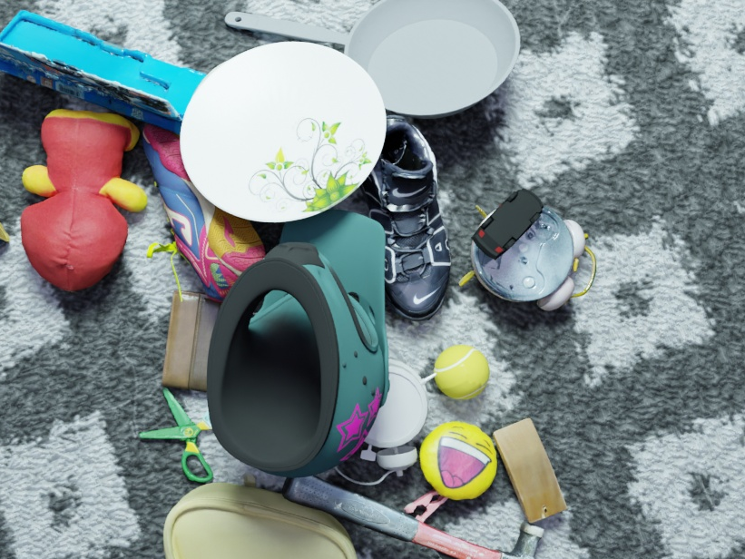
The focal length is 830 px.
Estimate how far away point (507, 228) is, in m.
0.930
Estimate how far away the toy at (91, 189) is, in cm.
97.9
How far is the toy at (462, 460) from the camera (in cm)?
99.2
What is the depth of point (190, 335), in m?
0.991
